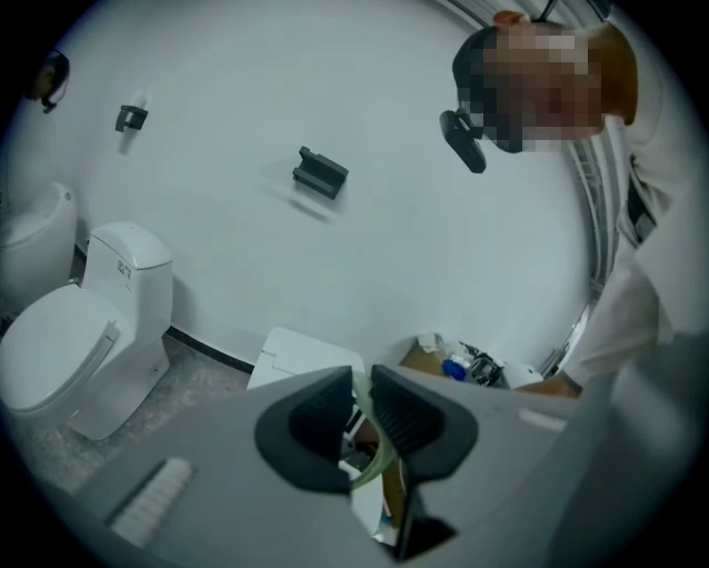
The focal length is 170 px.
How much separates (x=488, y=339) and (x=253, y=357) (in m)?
1.538

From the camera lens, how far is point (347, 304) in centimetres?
74.6

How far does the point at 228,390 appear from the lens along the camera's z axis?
0.703 metres

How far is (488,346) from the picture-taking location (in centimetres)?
100.8

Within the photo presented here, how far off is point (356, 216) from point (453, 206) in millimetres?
438

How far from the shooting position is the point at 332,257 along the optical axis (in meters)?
0.663

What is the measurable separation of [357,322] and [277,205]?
61.7 cm

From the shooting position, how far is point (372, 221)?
2.062 feet

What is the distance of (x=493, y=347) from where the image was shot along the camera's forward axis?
1.028 metres

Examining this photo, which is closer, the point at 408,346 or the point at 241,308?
the point at 241,308

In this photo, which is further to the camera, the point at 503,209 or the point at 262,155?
the point at 503,209

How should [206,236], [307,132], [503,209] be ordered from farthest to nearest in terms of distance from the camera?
[503,209] → [206,236] → [307,132]

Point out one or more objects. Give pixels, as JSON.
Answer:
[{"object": "brush", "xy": [382, 441]}]

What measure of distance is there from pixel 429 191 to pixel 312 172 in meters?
0.464

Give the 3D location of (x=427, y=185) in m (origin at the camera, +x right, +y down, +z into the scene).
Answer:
(0.296, -0.406, 0.590)

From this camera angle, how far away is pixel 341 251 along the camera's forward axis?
25.99 inches

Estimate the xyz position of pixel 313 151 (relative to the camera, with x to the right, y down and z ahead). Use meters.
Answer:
(-0.151, -0.485, 0.510)

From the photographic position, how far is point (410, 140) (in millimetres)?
519
